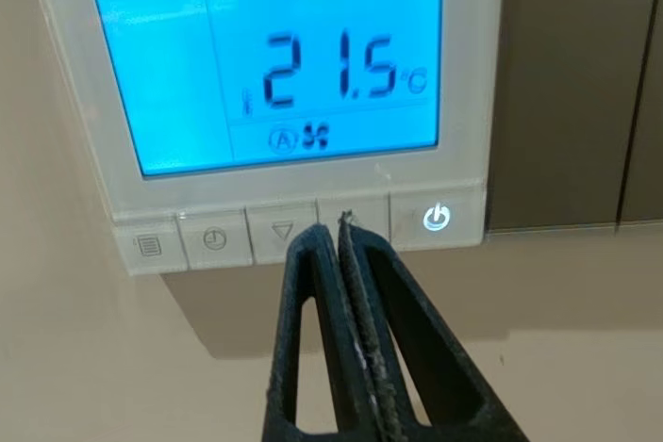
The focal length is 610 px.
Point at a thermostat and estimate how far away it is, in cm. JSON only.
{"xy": [280, 57], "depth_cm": 12.3}
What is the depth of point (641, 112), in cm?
12.7
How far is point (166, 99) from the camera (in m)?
0.13
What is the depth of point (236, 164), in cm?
13.6
